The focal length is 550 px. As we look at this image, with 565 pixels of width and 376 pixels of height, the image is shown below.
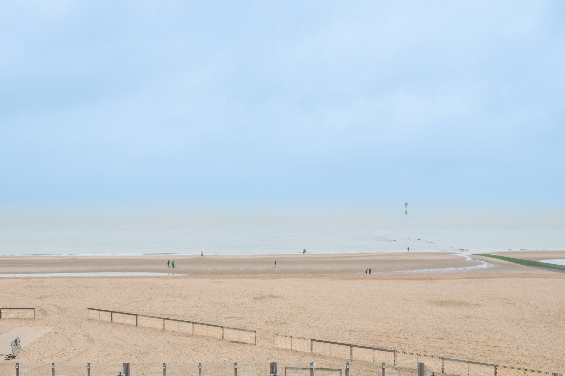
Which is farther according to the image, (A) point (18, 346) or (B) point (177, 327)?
(B) point (177, 327)

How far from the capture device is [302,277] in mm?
48999

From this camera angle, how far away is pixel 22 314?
3004 cm

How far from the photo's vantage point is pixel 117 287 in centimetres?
4033

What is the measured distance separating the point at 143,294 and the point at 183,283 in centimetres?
621

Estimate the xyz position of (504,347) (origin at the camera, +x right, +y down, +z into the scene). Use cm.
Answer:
(970, 704, 2458)

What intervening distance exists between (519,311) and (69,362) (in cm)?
2496

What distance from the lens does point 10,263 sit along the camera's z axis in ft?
218

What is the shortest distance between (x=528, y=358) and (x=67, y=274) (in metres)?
44.5

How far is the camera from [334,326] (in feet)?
93.7

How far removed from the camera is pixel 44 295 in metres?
36.6

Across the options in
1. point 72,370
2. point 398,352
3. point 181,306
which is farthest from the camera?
point 181,306

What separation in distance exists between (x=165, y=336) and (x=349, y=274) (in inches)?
1257

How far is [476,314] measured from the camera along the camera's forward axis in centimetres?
3173

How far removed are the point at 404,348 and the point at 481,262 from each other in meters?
48.4

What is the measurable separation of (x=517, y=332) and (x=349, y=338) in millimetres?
8461

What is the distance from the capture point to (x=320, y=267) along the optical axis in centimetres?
6223

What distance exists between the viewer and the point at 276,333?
26.6 metres

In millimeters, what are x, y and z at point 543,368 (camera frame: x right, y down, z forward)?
(9954, 6942, 21591)

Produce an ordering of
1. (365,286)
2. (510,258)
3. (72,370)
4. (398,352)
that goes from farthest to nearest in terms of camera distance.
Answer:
(510,258) > (365,286) > (398,352) > (72,370)

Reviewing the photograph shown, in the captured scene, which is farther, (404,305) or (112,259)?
(112,259)

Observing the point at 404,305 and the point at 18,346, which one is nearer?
the point at 18,346

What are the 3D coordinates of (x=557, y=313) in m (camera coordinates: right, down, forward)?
(15.36, 7.10, 31.84)
